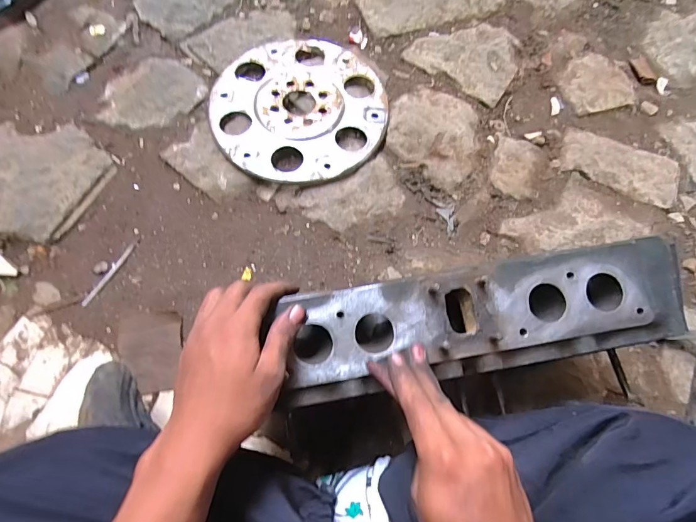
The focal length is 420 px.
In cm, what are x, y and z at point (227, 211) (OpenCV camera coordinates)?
(-17.0, -6.9, 58.6)

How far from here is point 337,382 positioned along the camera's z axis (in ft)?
1.176

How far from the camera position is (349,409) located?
1.646 ft

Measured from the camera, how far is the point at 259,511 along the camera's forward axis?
0.334m

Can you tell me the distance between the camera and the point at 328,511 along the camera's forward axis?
376mm

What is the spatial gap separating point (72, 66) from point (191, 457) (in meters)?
0.619

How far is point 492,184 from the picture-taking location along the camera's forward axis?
2.052 ft

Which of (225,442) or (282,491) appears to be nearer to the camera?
(225,442)

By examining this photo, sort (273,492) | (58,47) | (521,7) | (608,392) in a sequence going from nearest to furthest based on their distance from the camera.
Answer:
(273,492), (608,392), (58,47), (521,7)

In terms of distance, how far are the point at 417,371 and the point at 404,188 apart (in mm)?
333

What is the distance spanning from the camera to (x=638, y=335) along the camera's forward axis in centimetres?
38.4

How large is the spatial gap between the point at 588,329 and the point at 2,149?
0.749 metres

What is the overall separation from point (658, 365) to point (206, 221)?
64.4cm

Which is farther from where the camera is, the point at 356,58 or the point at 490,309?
the point at 356,58

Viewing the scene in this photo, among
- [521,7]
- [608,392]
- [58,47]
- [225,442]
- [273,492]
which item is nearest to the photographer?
[225,442]

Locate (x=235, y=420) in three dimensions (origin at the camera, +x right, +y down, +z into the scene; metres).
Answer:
(-0.079, 0.111, 0.292)

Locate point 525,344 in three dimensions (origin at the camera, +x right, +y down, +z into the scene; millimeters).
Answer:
(156, 73, 366)

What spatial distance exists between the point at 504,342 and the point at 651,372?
1.095ft

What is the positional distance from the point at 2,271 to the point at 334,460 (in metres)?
0.483

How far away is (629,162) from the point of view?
2.116 feet

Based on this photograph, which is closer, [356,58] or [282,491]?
[282,491]

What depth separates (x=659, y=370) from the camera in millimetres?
556

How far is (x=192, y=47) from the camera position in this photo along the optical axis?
0.662 m
